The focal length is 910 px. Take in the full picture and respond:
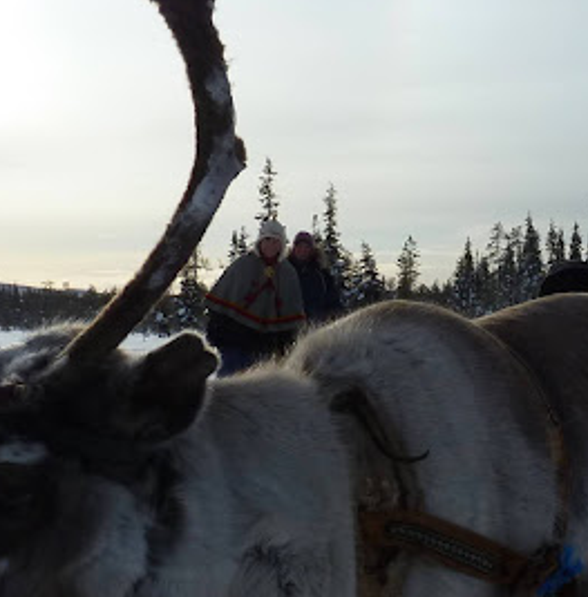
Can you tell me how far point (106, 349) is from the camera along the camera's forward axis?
210 cm

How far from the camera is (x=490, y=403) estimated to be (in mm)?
2599

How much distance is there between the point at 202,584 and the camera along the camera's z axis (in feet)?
6.67

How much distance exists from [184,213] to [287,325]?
4.47 metres

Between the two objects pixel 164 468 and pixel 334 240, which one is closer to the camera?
pixel 164 468

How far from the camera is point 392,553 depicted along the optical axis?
2.24m

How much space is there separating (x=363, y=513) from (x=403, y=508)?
0.11 metres

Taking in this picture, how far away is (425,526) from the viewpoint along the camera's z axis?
2.25 metres

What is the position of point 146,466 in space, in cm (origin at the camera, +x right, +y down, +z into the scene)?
(-32, 37, 204)

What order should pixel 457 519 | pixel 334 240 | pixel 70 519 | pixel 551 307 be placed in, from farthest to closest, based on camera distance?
pixel 334 240 > pixel 551 307 > pixel 457 519 > pixel 70 519

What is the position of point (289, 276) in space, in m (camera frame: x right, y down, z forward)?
(-0.02, -0.16, 6.76)

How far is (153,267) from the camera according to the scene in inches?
85.0

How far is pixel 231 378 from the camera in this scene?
244cm

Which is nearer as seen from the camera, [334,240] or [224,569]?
[224,569]

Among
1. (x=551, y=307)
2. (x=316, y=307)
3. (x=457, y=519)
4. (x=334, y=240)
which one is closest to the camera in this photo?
(x=457, y=519)

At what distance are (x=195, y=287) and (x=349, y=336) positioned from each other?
33130 millimetres

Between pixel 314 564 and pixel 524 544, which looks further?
pixel 524 544

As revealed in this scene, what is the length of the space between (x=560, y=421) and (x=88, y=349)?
5.15 ft

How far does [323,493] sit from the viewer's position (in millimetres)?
2168

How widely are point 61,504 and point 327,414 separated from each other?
70 cm

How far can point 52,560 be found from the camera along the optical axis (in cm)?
196

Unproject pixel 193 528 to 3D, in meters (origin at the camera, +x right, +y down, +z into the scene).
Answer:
(-0.22, 0.51, 2.04)

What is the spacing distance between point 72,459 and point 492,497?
3.74ft
